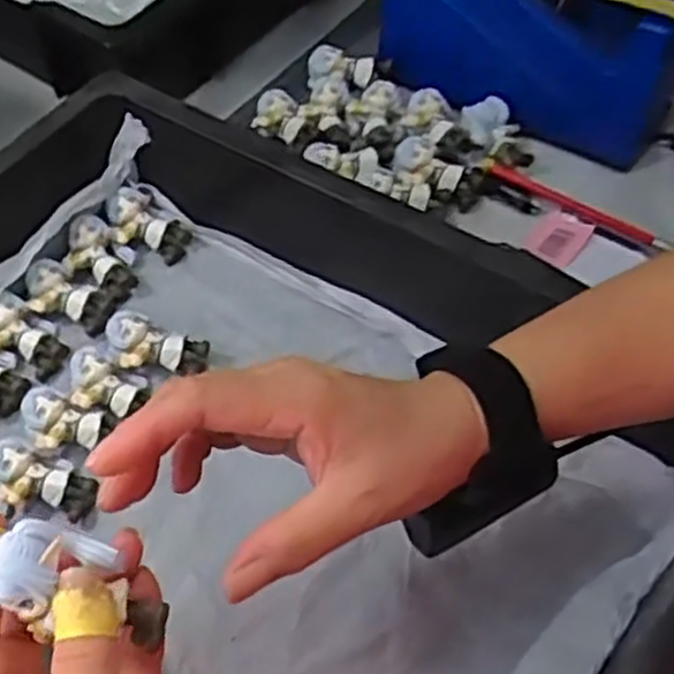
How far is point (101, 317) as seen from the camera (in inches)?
21.10

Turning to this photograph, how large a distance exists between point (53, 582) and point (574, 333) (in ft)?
0.74

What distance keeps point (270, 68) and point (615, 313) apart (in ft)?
1.32

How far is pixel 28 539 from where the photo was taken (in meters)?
0.26

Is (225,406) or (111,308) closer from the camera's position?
(225,406)

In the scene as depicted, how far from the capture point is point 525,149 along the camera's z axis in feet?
1.96

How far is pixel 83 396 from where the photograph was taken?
1.589 ft

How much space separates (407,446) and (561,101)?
0.34 metres

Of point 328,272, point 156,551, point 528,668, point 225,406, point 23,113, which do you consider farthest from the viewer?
point 23,113

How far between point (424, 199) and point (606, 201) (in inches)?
4.82

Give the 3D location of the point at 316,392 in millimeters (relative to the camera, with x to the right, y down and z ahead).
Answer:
(-8, 20, 310)

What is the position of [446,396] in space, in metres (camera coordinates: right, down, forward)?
(0.042, 0.024, 0.345)

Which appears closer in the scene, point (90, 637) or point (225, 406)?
point (90, 637)

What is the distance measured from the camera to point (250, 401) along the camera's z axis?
0.979 feet

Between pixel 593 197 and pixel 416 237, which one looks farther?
pixel 593 197

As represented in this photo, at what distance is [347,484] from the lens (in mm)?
301

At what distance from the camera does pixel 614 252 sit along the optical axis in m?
0.55

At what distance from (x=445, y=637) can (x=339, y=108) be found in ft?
1.21

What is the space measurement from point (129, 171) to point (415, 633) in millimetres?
343

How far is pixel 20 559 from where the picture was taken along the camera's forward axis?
0.834 ft

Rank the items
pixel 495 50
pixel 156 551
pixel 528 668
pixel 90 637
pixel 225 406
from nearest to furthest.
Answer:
pixel 90 637 < pixel 225 406 < pixel 528 668 < pixel 156 551 < pixel 495 50

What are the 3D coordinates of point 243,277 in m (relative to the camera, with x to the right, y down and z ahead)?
(-0.061, -0.037, 0.560)

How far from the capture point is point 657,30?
529mm
